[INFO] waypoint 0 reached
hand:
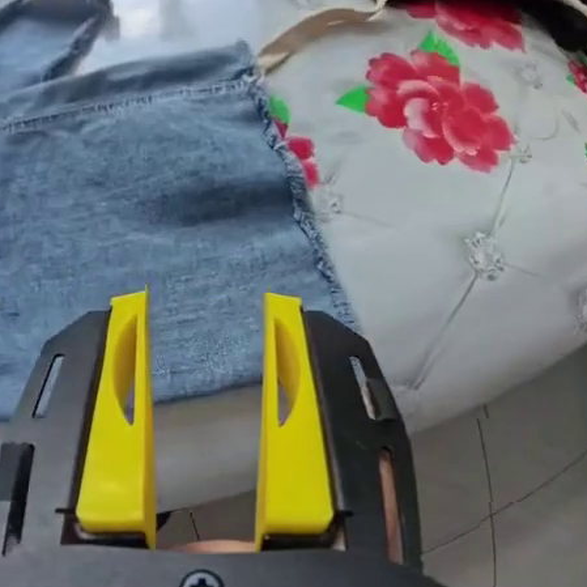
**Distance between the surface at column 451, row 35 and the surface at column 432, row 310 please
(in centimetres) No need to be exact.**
32 cm

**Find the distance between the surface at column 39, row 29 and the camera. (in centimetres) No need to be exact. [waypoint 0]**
29 cm

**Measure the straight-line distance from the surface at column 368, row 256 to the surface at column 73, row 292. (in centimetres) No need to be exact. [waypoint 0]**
21 cm

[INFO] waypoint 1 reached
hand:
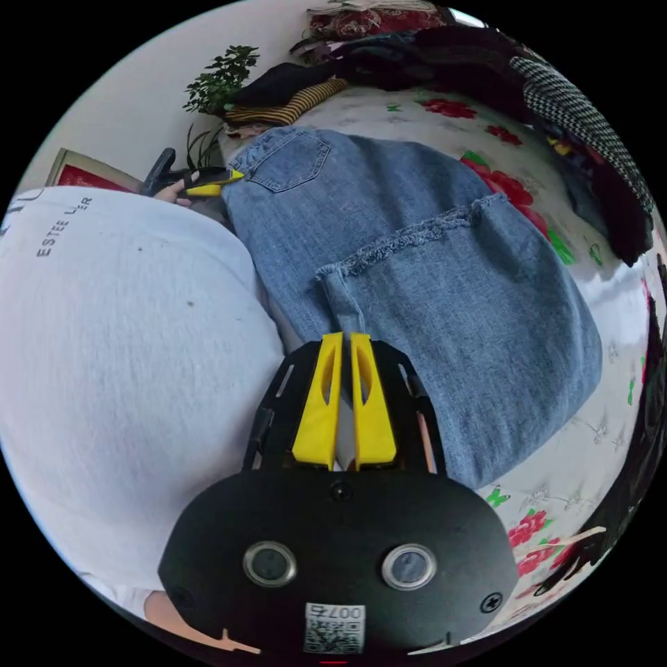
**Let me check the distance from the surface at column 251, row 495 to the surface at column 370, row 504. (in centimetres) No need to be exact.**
3 cm

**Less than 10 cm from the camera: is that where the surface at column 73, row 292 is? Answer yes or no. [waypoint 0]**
no

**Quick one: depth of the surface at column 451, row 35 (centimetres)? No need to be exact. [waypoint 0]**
34 cm

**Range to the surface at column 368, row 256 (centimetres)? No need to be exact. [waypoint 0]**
26 cm

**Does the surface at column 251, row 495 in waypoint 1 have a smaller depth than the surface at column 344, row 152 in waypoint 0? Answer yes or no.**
yes

